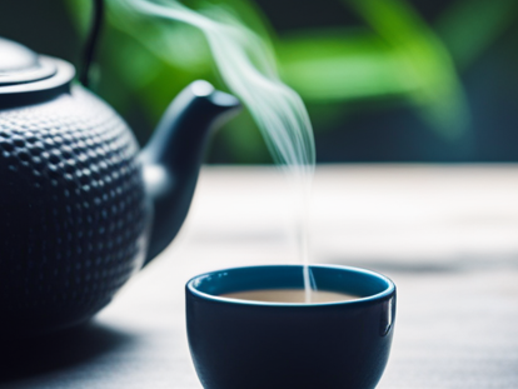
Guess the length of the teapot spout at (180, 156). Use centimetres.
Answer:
Taking its longest dimension, the teapot spout at (180, 156) measures about 7.7 centimeters.
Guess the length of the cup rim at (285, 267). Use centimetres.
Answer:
Taking its longest dimension, the cup rim at (285, 267) measures about 6.7 centimeters.
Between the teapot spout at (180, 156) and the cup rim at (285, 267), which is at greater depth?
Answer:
As for the teapot spout at (180, 156) and the cup rim at (285, 267), the farther away is the teapot spout.
